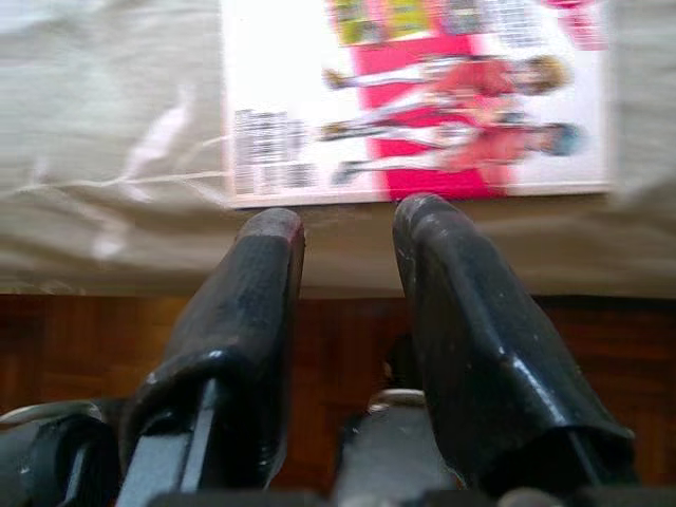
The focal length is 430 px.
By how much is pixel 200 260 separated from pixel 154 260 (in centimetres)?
3.4

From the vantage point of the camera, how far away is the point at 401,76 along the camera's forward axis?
0.24 meters

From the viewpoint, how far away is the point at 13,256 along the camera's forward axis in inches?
12.40

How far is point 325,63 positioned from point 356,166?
6.4 cm

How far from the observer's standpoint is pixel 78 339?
0.82 meters

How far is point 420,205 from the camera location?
0.302 ft

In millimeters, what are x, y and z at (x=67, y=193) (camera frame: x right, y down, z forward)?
(-180, -37, 281)

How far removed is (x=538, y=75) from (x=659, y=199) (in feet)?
0.31

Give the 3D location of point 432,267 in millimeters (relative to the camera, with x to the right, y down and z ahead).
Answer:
(17, 3, 72)

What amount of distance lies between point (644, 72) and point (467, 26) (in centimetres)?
9.6

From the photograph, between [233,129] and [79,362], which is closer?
[233,129]

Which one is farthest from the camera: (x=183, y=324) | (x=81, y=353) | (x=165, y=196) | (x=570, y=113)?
(x=81, y=353)

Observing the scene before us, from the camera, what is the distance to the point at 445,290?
6.7 centimetres

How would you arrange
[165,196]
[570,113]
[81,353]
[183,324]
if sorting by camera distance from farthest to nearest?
[81,353]
[165,196]
[570,113]
[183,324]

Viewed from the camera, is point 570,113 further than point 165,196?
No

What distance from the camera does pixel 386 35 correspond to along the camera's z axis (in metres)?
0.24

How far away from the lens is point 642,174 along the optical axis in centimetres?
22.2

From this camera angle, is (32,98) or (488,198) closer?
(488,198)

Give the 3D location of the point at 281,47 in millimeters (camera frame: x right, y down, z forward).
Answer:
(-32, -121, 250)

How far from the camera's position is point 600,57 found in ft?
0.73

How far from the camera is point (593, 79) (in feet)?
0.73

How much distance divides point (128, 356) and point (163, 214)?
65.6 centimetres

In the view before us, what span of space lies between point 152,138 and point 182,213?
0.05 metres
